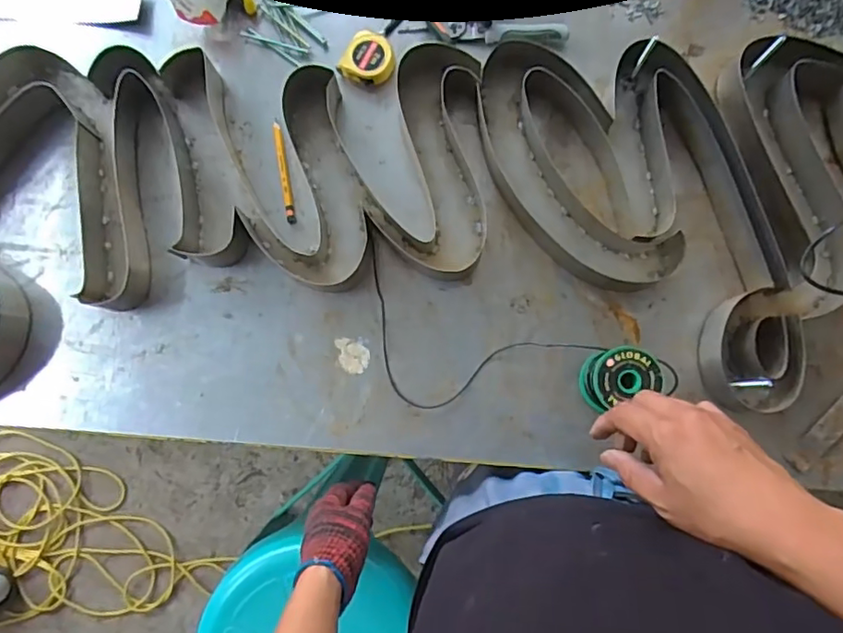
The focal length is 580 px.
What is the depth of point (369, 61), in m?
0.701
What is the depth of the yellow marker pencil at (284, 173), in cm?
70.3
